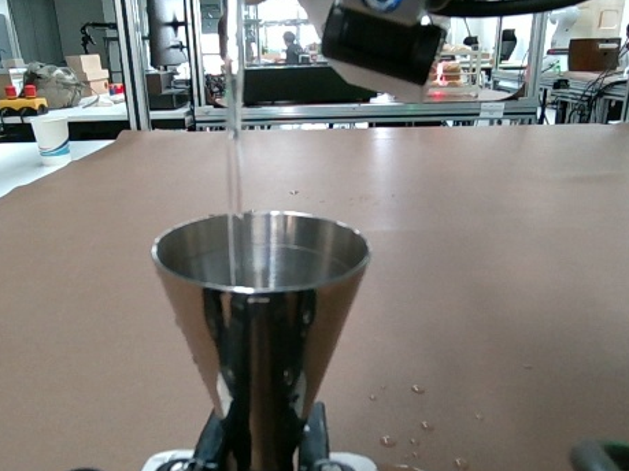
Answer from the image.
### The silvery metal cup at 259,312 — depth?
Roughly 0.093 m from the viewpoint.

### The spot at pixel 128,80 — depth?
Roughly 1.221 m from the viewpoint.

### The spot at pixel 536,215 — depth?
Roughly 0.603 m from the viewpoint.

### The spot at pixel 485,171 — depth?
Roughly 0.811 m from the viewpoint.

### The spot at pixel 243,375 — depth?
Roughly 0.101 m from the viewpoint.

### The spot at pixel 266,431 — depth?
Roughly 0.111 m from the viewpoint.

